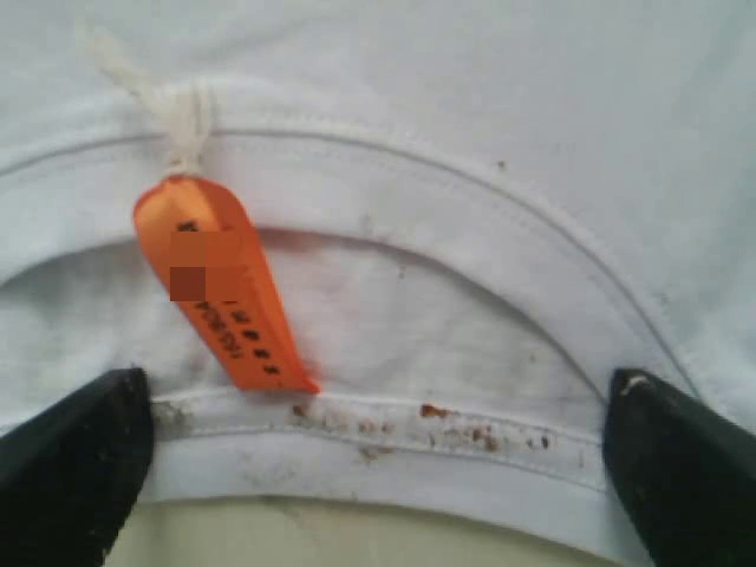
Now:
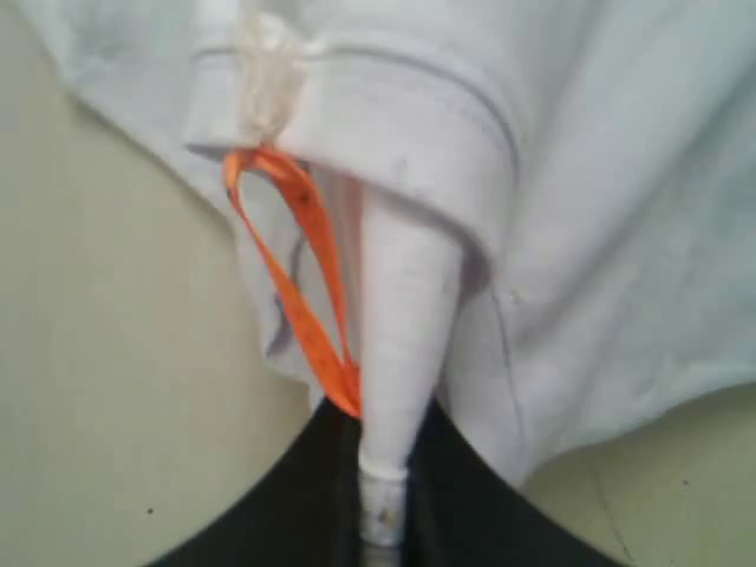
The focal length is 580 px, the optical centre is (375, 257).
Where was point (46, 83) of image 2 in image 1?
out of view
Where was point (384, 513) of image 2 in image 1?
moved
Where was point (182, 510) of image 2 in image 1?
out of view
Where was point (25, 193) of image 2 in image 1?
out of view
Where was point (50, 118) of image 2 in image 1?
out of view
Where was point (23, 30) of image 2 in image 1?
out of view
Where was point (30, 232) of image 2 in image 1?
out of view
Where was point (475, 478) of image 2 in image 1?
on the gripper
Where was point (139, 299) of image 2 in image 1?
out of view
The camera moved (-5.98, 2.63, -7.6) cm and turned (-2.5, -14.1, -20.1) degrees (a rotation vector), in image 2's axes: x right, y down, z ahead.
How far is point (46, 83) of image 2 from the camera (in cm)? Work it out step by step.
Match in image 1: out of view, so can't triangulate
Estimated depth ≈ 26.2 cm
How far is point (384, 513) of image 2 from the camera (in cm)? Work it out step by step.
Match in image 1: it moved, so can't triangulate
Estimated depth ≈ 8.7 cm
